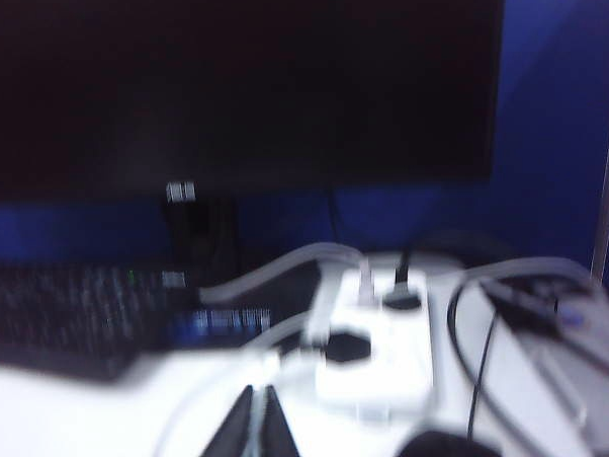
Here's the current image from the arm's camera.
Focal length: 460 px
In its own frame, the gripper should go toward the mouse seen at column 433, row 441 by 8.8 centimetres to the right and 18.5 centimetres down.
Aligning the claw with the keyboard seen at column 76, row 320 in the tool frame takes 21.8 centimetres to the left and 24.7 centimetres down.
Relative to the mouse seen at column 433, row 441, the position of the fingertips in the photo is higher.
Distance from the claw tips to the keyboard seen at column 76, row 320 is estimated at 42.3 centimetres.
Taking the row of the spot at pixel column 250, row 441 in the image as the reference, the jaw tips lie above it.
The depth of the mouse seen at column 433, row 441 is 28.3 centimetres.
